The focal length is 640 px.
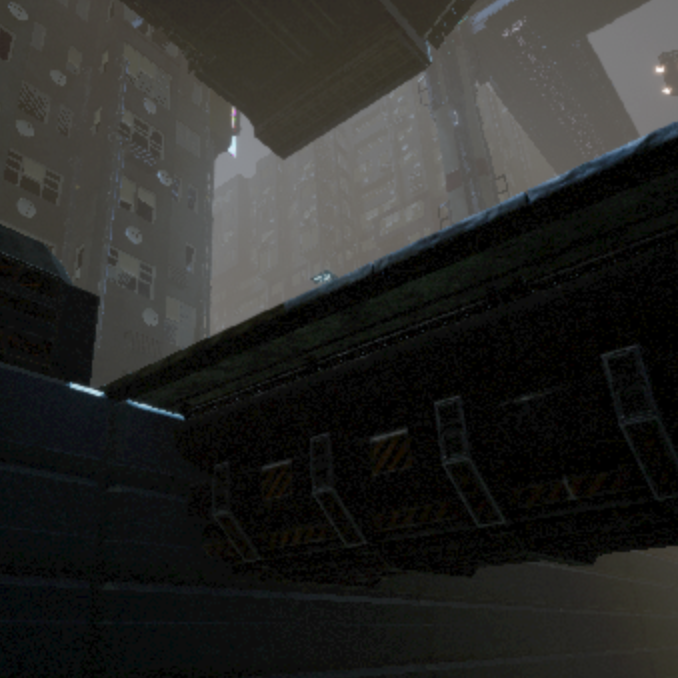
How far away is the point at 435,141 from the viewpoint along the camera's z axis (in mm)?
61107

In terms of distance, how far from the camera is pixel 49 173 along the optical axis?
21.1 metres

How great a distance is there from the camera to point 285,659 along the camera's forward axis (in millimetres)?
7492

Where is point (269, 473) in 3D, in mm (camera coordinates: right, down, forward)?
(-729, 1352, 6405)

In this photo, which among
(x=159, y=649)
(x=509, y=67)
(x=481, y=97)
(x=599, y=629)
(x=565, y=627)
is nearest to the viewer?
(x=159, y=649)

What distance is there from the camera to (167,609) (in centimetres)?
639

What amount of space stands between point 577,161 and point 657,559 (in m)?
33.8

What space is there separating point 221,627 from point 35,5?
861 inches

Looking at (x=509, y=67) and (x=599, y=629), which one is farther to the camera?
(x=509, y=67)

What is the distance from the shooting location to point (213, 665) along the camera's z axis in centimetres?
666

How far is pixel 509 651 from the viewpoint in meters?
12.1

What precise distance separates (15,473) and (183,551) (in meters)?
2.05

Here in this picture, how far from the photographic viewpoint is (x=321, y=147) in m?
71.0

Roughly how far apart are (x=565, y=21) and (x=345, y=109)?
23.0 m

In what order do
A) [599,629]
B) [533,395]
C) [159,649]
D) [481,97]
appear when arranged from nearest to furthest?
[533,395] → [159,649] → [599,629] → [481,97]

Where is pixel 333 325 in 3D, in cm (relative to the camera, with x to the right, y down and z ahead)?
(-8, -13, 600)

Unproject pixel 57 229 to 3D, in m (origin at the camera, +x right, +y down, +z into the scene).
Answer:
(-9.37, -3.63, 20.50)

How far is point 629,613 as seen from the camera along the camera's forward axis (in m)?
18.7

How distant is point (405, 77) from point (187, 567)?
702 inches

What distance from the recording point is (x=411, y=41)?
19.5 metres

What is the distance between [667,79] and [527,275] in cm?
5342

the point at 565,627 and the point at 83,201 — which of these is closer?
the point at 565,627

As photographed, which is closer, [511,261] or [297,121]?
[511,261]
